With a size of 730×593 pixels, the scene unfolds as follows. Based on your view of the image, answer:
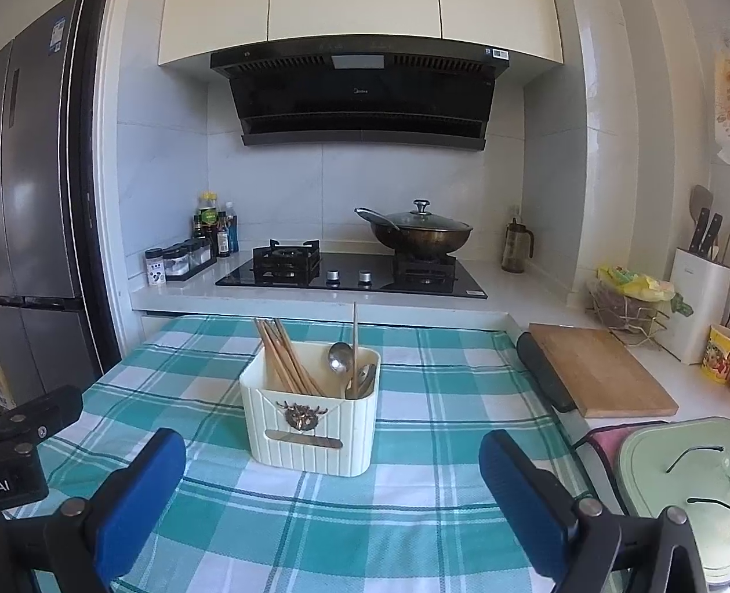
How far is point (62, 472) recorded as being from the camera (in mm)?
312

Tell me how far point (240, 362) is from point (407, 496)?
0.423 m

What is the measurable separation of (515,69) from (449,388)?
3.410 ft

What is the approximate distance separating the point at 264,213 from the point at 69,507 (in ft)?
4.514

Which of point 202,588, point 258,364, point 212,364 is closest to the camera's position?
point 202,588

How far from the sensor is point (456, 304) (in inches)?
33.26

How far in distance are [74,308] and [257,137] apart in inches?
33.43

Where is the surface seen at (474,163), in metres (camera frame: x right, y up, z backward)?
(0.416, 0.502, -1.239)

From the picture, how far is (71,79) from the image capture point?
579 millimetres

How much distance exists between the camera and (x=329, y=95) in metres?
1.040

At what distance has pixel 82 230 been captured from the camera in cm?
72.3

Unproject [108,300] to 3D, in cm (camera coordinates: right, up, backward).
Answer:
(-69.6, 0.2, -79.0)

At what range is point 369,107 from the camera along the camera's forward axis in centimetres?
106.6

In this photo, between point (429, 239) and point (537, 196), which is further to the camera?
point (537, 196)

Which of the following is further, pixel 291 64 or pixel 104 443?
pixel 291 64

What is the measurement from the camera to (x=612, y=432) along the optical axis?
0.375 meters

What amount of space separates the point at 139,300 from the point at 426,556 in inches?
37.00

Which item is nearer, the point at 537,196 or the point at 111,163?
the point at 111,163

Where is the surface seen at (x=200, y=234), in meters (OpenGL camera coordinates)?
(-0.594, 0.236, -1.191)

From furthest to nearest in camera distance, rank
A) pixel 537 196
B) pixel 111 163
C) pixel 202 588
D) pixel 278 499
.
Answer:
pixel 537 196 → pixel 111 163 → pixel 278 499 → pixel 202 588

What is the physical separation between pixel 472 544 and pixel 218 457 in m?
0.338

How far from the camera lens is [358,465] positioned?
0.398m

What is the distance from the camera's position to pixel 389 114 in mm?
1083
